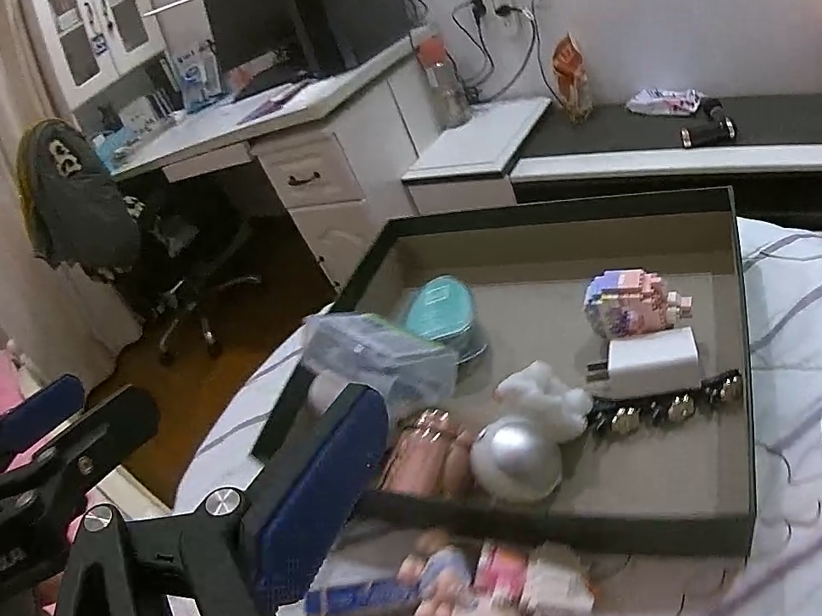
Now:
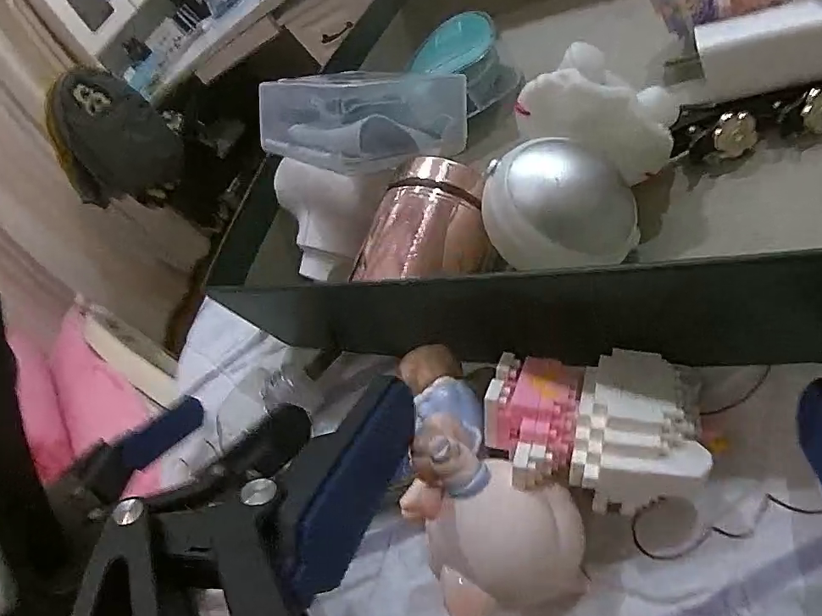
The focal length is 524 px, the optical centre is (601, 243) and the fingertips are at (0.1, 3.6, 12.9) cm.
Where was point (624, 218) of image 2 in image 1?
[554, 468]
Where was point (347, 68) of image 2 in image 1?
[356, 298]
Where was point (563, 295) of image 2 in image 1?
[518, 513]
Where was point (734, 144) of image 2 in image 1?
[624, 427]
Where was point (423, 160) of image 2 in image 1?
[429, 413]
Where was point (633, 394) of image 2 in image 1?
[556, 566]
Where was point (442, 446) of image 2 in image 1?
[453, 587]
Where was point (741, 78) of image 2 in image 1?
[633, 388]
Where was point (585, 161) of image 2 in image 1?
[534, 437]
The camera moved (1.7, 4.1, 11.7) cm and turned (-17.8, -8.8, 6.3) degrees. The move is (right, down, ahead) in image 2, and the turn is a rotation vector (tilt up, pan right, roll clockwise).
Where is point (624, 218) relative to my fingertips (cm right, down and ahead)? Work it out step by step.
Same point in image 1: (554, 468)
Lens distortion: too large to triangulate
Depth by eye ≈ 14.8 cm
Right of the camera = (x - centre x) * depth / focal length = (624 - 601) * 14.8 / 524 = 0.6 cm
Down from the camera = (y - centre y) * depth / focal length = (218 - 243) * 14.8 / 524 = -0.7 cm
From the fingertips = (right, down, depth) - fingertips = (0.6, -0.7, 14.8) - (0.1, 3.6, 12.9) = (0.5, -4.3, 1.9) cm
Between the fingers? no
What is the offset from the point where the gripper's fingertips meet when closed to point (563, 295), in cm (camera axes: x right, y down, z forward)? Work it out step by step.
Same point in image 1: (518, 513)
Lens distortion: too large to triangulate
Depth by eye ≈ 11.1 cm
Right of the camera = (x - centre x) * depth / focal length = (563 - 601) * 11.1 / 524 = -0.8 cm
Down from the camera = (y - centre y) * depth / focal length = (295 - 243) * 11.1 / 524 = 1.1 cm
From the fingertips = (right, down, depth) - fingertips = (-0.8, 1.1, 11.1) - (0.1, 3.6, 12.9) = (-0.9, -2.5, -1.8) cm
Between the fingers? no
